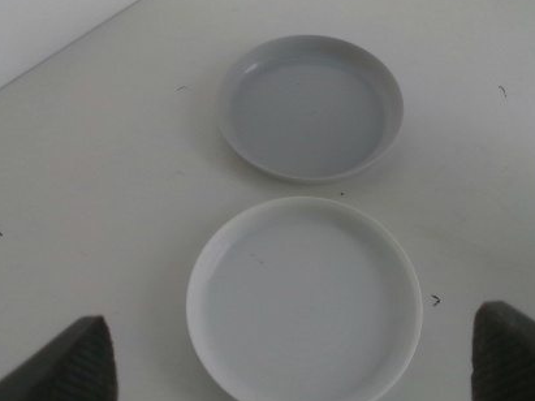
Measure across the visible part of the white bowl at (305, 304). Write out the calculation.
True span ≈ 18.9 cm
Edges: (186, 309), (422, 309)
Span in pixels = 422 - 186 = 236 px
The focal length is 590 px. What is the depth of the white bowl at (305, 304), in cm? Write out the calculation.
Depth = focal length * true span / span in pixels = 590 * 18.9 / 236 = 47.2 cm
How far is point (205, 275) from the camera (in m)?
0.50
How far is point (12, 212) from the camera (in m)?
0.55
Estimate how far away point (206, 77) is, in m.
0.66
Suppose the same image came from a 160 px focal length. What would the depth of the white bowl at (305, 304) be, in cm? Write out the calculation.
Depth = focal length * true span / span in pixels = 160 * 18.9 / 236 = 12.8 cm
